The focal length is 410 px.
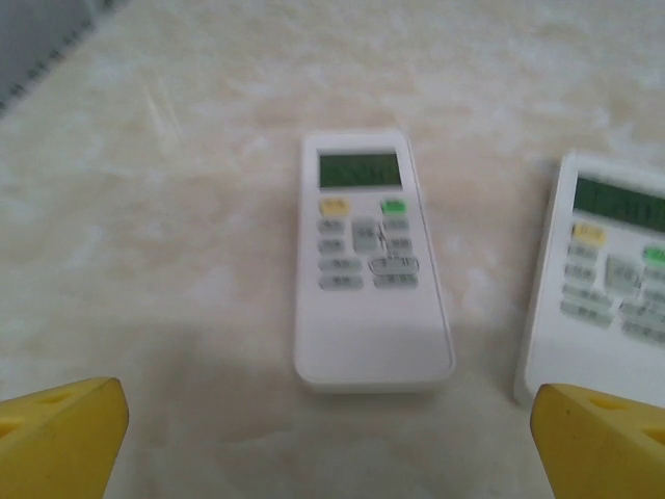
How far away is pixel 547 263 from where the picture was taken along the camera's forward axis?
0.520 ft

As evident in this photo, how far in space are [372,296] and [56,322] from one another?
130 millimetres

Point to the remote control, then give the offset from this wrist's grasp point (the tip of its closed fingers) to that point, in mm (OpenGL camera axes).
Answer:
[372,260], offset (18, 31, -68)

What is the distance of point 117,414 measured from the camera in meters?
0.091

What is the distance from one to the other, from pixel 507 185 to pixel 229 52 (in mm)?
219

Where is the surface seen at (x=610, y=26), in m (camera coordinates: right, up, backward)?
(0.216, 0.172, -0.307)

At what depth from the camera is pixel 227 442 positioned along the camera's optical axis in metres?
0.138

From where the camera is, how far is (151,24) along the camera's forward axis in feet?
1.092

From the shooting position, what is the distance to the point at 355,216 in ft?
0.579

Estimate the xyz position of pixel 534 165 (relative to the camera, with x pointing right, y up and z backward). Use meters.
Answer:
(0.111, 0.046, -0.216)

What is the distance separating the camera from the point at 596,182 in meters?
0.185

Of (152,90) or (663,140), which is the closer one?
(663,140)

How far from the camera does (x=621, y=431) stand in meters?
0.068

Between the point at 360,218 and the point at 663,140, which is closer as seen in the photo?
the point at 360,218

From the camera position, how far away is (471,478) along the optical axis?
0.423 feet

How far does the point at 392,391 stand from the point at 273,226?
95mm

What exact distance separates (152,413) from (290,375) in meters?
0.051
